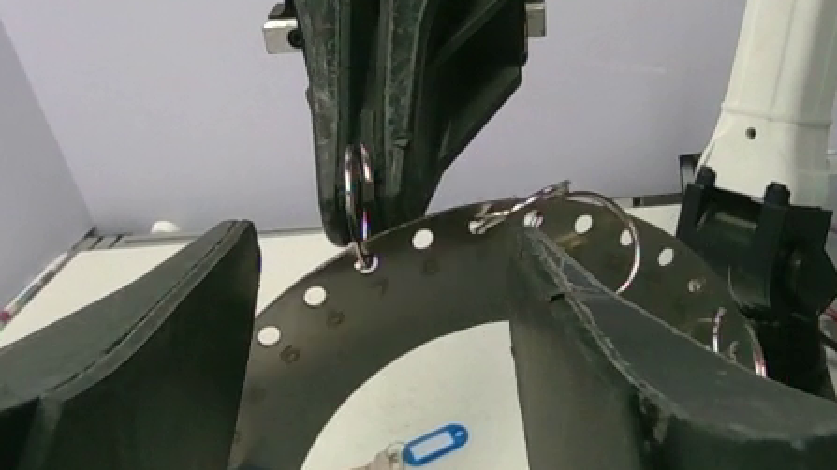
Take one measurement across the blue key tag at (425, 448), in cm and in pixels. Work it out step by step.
Physical size ~ 4.9 cm
Edges: (403, 458), (466, 431)
Size in the image = sqrt((466 - 403)**2 + (458 - 431)**2) = 69 px
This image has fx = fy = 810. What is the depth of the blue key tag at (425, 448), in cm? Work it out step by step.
Depth = focal length * physical size / size in the image = 810 * 4.9 / 69 = 57.5 cm
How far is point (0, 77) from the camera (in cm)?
94.8
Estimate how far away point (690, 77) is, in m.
0.790
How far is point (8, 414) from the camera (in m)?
0.062
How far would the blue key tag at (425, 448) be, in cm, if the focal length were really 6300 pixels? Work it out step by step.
Depth = focal length * physical size / size in the image = 6300 * 4.9 / 69 = 447.4 cm
